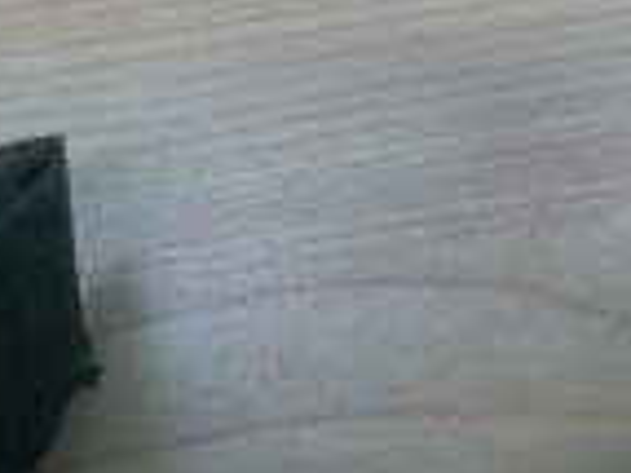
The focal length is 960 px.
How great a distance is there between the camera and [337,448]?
0.100m

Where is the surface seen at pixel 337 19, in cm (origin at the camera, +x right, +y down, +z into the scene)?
(0.3, -2.7, 11.8)

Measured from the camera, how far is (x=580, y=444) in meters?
0.099

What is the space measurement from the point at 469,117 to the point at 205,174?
0.032 m

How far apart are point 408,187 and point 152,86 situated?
1.31 inches

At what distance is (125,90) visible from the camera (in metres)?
0.116

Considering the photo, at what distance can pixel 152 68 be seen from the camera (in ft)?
0.383

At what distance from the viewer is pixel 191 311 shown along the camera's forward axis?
0.106m

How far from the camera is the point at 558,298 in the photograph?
0.104 meters

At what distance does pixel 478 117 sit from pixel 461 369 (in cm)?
3.0

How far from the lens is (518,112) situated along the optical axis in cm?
11.2

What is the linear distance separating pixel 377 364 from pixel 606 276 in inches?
1.07

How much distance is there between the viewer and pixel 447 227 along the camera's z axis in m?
0.108

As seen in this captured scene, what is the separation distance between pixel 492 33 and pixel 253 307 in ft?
0.147

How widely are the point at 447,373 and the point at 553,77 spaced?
0.039m

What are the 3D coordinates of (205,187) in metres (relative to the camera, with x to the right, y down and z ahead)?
(-0.012, -0.006, 0.111)

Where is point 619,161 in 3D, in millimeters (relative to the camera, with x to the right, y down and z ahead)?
(36, -9, 110)

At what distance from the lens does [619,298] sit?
0.104m
